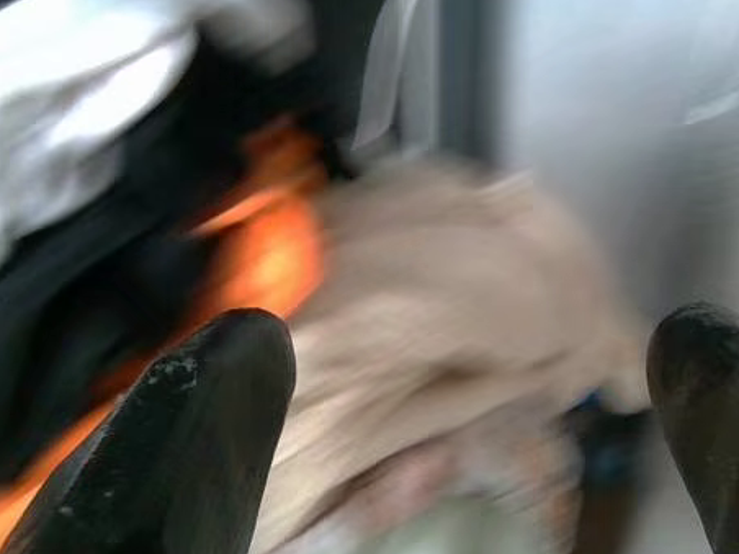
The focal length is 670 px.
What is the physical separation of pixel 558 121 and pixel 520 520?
0.73m

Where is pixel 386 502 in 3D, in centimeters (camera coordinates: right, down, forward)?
(0.5, 6.7, 19.7)

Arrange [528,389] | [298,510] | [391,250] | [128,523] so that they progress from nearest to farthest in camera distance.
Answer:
1. [128,523]
2. [298,510]
3. [391,250]
4. [528,389]

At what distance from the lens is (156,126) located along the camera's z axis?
0.710 feet

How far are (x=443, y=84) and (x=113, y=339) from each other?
74.9cm

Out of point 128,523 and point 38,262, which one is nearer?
point 128,523

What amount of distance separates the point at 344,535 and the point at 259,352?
0.12m

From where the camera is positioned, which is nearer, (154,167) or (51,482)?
(51,482)

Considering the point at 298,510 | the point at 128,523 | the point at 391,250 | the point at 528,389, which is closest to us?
the point at 128,523

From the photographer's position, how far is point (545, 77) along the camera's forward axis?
85.7cm

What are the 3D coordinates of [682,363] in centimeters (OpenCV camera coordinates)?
(4.3, 1.2, 8.7)

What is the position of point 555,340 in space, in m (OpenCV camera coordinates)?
(0.080, 0.028, 0.279)

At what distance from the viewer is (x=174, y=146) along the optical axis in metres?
0.22

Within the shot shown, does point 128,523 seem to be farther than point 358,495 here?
No

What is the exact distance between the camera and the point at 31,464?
7.14 inches

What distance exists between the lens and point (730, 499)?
0.249ft

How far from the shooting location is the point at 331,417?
0.611ft

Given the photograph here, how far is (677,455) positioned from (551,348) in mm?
193

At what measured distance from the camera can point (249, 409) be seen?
8.5 centimetres

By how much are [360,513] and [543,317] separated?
0.11 meters

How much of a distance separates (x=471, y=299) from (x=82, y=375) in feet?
0.40

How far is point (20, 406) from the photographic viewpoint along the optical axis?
0.609 feet

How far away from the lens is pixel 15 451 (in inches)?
7.18
